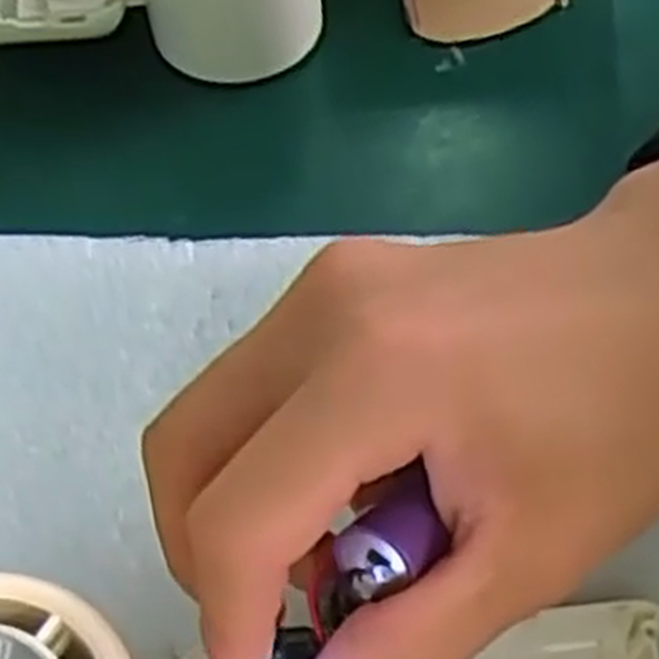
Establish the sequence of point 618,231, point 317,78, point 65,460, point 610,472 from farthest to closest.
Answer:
1. point 317,78
2. point 65,460
3. point 618,231
4. point 610,472

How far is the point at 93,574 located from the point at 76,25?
17.8 cm

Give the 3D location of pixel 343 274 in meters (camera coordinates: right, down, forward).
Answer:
(0.003, -0.009, 0.207)

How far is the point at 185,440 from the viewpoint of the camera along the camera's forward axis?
0.701ft

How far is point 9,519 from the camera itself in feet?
0.92

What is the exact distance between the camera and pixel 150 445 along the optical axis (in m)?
0.22

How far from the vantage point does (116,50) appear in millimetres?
381

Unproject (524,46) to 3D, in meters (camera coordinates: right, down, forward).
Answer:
(0.064, -0.091, 0.392)

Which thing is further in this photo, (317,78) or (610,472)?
(317,78)

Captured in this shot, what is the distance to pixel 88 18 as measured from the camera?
369 millimetres

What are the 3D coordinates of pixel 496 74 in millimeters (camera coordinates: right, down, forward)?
(54, -81, 388)

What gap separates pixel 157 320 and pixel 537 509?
0.14m

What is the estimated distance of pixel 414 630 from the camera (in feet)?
0.67

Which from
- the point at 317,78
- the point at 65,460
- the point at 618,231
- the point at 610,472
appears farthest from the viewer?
the point at 317,78

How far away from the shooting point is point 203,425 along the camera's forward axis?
21.2 centimetres

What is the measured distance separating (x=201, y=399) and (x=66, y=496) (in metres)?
0.09

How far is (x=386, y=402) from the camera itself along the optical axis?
0.611ft

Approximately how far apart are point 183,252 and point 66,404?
0.06 meters

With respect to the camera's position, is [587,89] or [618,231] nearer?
[618,231]

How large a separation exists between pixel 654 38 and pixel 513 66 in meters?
0.05

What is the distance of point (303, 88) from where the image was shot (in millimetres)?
385
